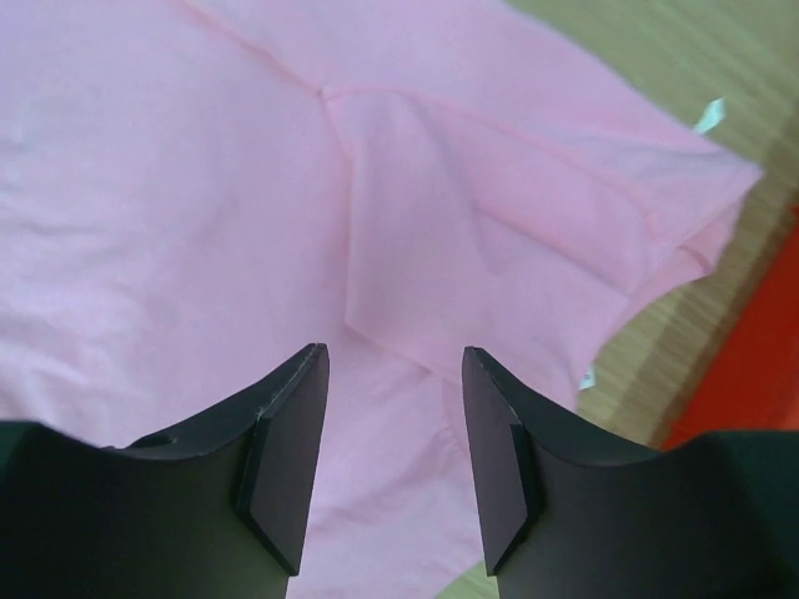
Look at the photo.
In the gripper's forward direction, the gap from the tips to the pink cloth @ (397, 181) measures 5.1 inches.
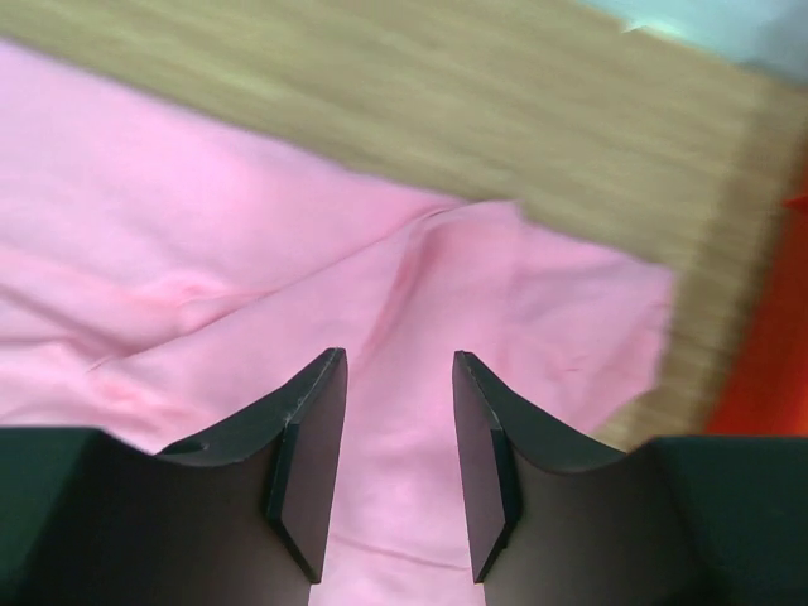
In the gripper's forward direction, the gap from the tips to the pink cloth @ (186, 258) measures 3.9 inches.
